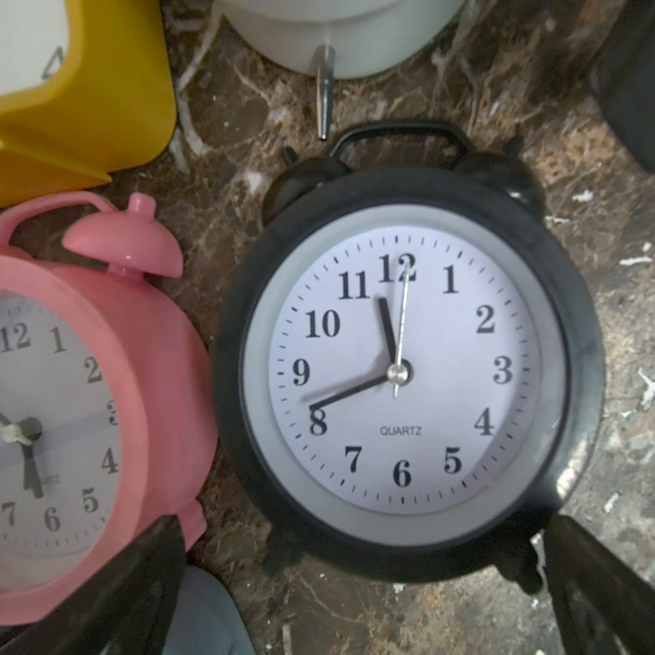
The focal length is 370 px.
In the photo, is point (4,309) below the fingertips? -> No.
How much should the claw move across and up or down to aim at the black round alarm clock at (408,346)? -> 0.013 m to the right and 0.033 m up in the gripper frame.
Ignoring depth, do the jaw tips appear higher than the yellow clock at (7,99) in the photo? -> No.
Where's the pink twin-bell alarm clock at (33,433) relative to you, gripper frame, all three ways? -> You'd move 0.109 m to the left, 0.004 m up and 0.031 m forward.
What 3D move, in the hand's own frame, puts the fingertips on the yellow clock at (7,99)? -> It's 0.099 m to the left, 0.095 m up and 0.055 m forward.
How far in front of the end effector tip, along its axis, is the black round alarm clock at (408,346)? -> 0.034 m or so.
